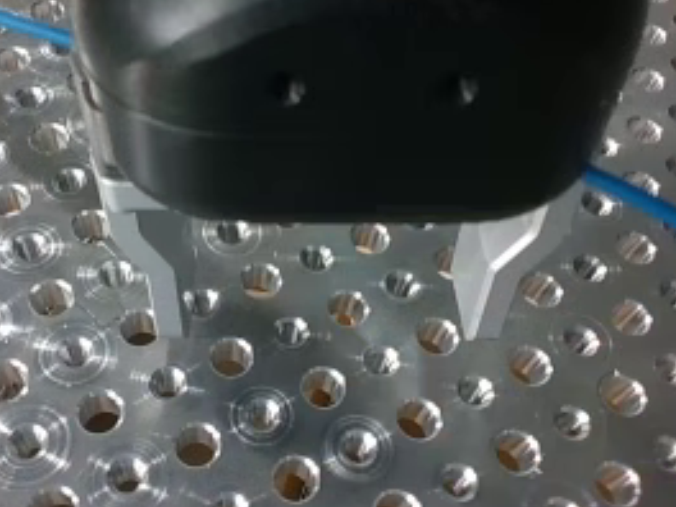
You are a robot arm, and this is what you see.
How far off is pixel <98, 464> from whoever took this picture? Tell me briefly.
=> Somewhere near 5.6in.
Compute the depth of pixel <57, 78> in camera coordinates. Answer in a sentence.
=> It's 7.6in away.
how far away is pixel <65, 457> from the camera in this shot
Tell me briefly.
=> 5.6in, roughly.
Depth check: which is nearer the camera, pixel <11, 457> or pixel <590, 334>? Tell me briefly.
=> Pixel <11, 457>, I think.
Could you estimate how far pixel <615, 308> is from the camera? Answer in a sentence.
=> Pixel <615, 308> sits about 7.2in away.
Pixel <62, 67> is how far from the camera? Tell me briefly.
=> About 7.7in.
